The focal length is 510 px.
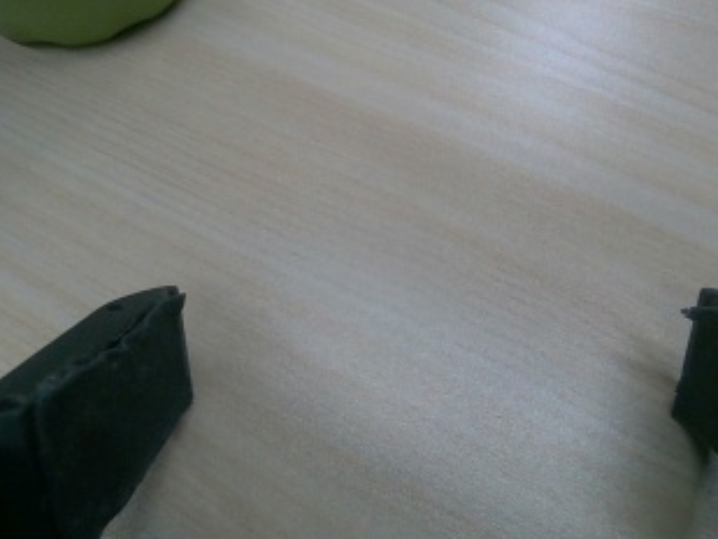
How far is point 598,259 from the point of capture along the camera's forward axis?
110mm

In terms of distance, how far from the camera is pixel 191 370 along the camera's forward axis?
10.2 cm

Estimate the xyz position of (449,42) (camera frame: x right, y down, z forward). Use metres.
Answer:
(0.026, -0.064, 0.141)

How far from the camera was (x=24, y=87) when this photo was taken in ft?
0.455

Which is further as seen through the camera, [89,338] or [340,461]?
[340,461]

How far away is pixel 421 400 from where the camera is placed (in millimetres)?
98

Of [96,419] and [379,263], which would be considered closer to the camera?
[96,419]

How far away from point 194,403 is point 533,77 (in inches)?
4.57

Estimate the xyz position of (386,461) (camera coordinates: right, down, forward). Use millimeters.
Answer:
(5, 36, 93)

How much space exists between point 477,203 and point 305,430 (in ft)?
0.208

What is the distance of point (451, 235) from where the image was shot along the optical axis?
11.4cm

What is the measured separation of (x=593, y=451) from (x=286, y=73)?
0.117 m

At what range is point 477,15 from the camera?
145 mm

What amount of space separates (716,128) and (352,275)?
0.101 meters

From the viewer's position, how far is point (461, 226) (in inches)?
4.52

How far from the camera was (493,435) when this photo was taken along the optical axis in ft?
0.310

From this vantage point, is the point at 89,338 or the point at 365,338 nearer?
the point at 89,338

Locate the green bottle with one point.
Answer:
[68, 10]
